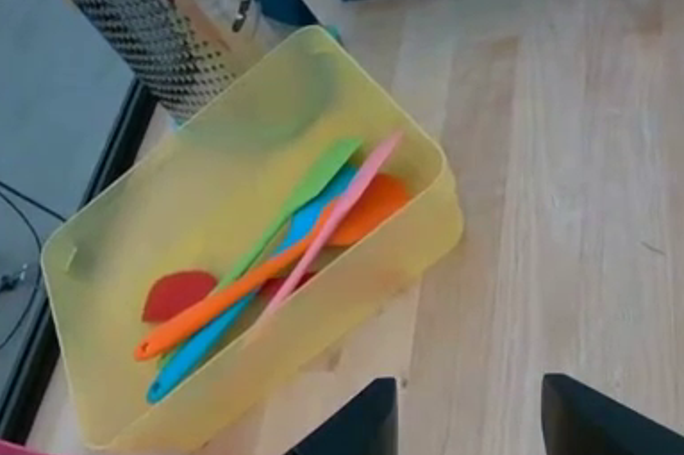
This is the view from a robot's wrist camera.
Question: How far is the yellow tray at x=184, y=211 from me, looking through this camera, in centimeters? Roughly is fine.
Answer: 44

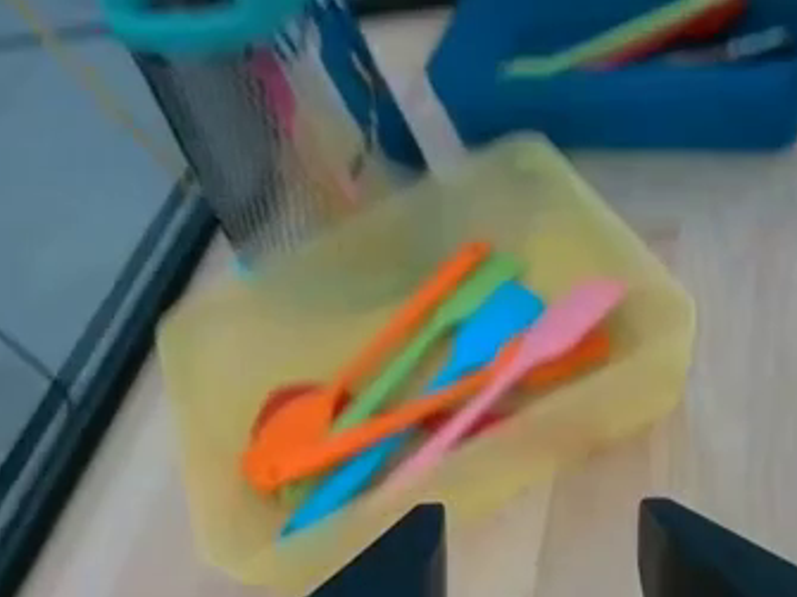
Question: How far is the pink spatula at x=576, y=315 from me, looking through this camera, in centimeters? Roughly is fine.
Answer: 43

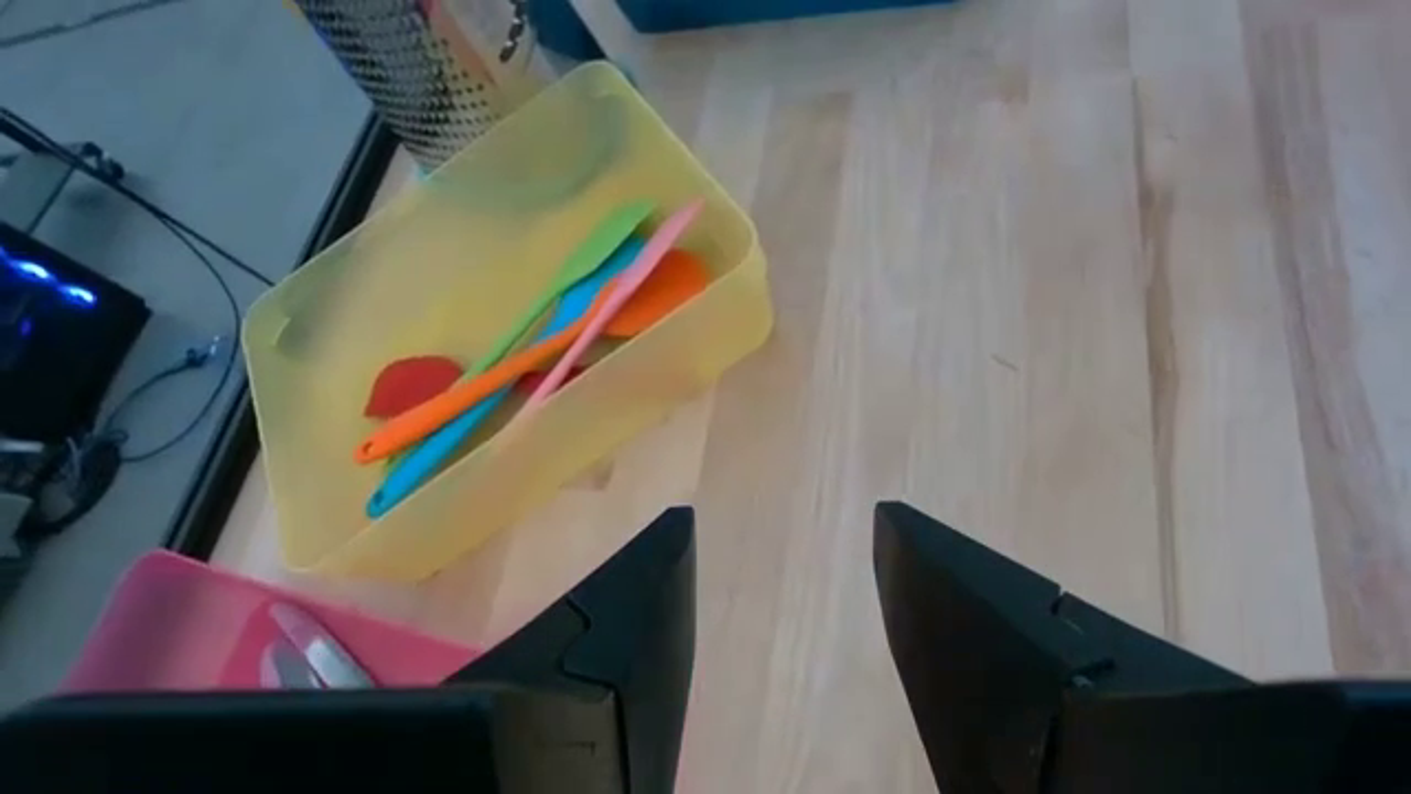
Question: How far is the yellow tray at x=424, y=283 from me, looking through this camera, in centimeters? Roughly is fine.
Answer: 43

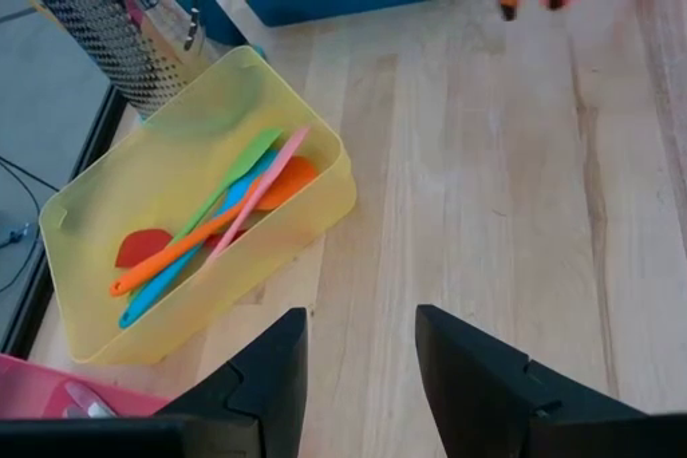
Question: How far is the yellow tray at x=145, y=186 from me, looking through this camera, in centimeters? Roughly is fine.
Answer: 44

